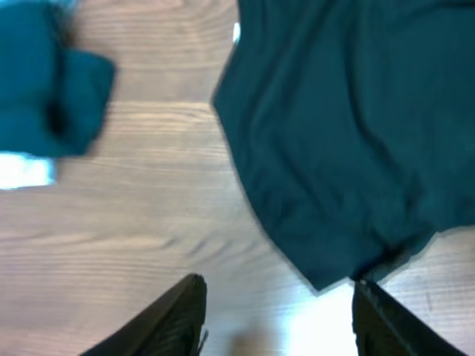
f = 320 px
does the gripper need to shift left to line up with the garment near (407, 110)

No

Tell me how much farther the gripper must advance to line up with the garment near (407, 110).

288 millimeters

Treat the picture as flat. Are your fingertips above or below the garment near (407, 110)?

Below

